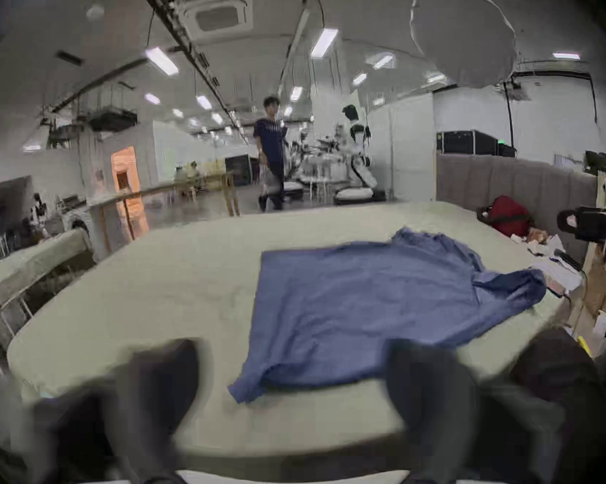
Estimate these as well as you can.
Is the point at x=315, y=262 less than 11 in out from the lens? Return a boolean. false
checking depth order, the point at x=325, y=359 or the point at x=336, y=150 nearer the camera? the point at x=325, y=359
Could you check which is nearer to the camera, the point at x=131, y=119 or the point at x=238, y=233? the point at x=238, y=233
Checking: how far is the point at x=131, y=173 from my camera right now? ~208.9 in
